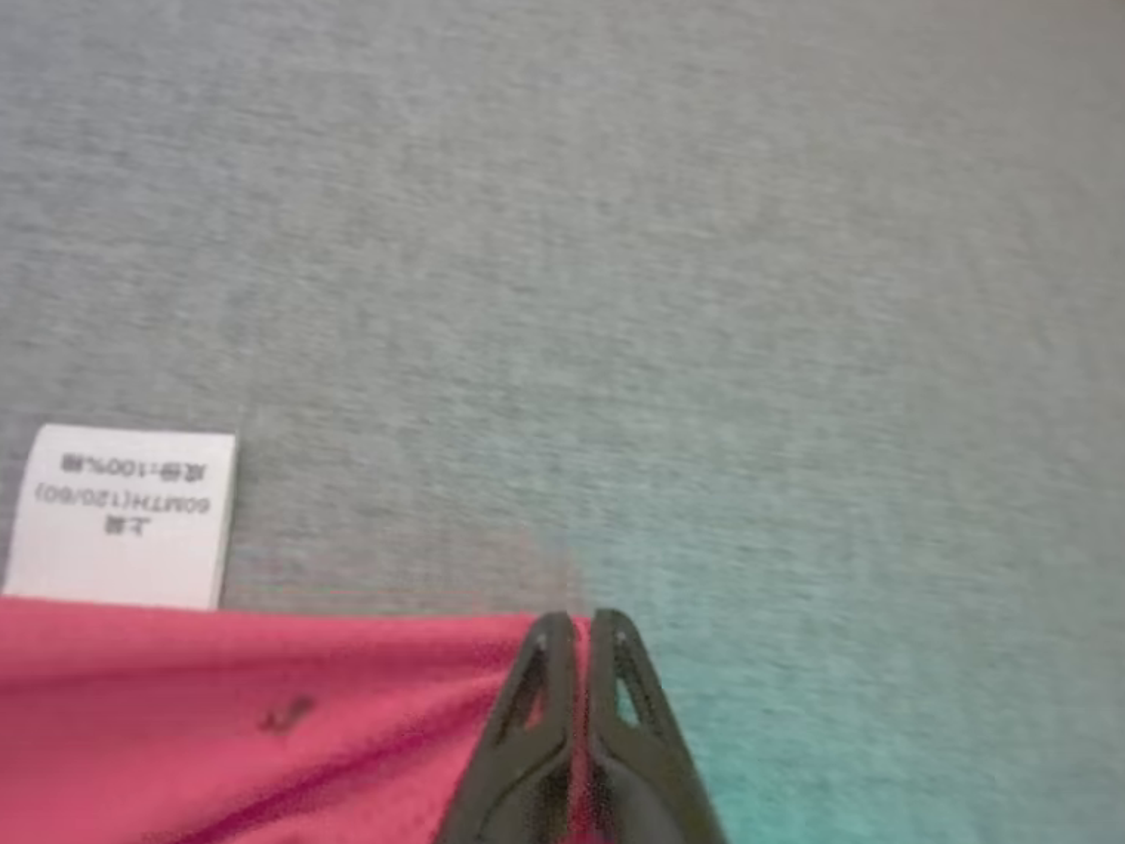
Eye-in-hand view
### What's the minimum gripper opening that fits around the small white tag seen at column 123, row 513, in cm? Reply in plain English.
The span of the small white tag seen at column 123, row 513 from edge to edge is 2.8 centimetres.

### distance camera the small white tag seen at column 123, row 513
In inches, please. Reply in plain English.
In this image, the depth of the small white tag seen at column 123, row 513 is roughly 3.9 inches.

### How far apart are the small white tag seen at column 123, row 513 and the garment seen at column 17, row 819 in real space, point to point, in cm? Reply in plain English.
The real-world distance between the small white tag seen at column 123, row 513 and the garment seen at column 17, row 819 is approximately 3.9 centimetres.

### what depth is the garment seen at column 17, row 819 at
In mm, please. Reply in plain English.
Along the camera's viewing axis, the garment seen at column 17, row 819 is 82 millimetres out.

